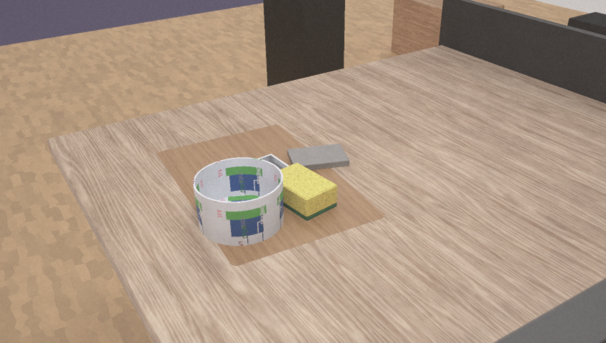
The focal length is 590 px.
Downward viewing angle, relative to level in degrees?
30 deg
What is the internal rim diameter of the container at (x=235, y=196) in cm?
12 centimeters
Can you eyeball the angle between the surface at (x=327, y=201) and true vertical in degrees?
1 deg
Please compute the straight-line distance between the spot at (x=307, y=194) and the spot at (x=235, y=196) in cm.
12 centimeters
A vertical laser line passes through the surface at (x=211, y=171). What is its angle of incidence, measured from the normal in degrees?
89 deg
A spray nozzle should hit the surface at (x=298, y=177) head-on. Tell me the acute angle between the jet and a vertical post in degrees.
0 deg
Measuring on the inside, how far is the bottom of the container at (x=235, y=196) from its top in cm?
6 centimeters
